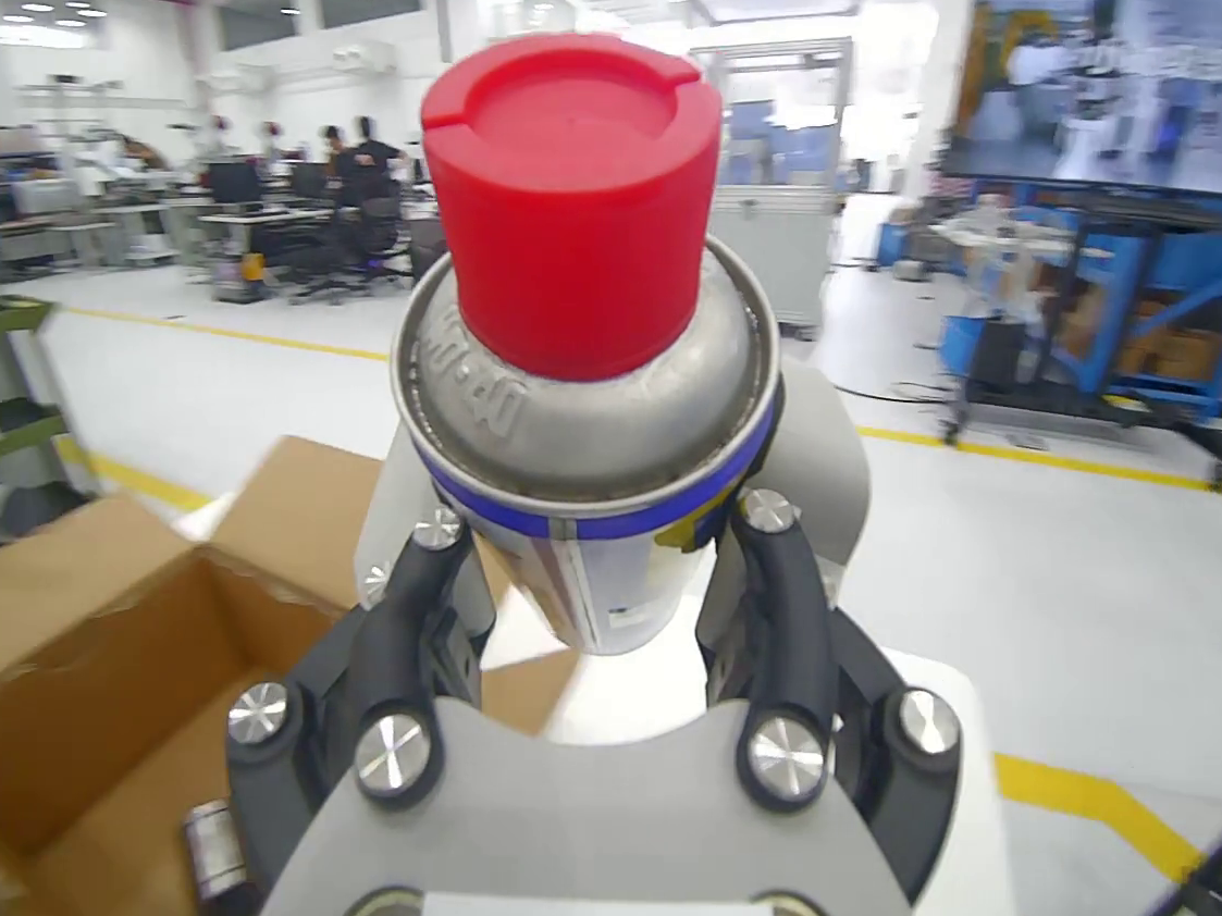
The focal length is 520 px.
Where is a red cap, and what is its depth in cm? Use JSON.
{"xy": [574, 215], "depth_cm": 5.1}
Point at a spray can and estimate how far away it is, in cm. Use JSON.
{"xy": [585, 456], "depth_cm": 7.1}
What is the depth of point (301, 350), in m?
2.959
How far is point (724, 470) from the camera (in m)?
0.077
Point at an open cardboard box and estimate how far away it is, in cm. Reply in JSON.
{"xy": [75, 652], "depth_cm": 36.4}
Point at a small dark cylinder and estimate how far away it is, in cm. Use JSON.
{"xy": [212, 840], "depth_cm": 32.7}
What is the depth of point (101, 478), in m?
1.787
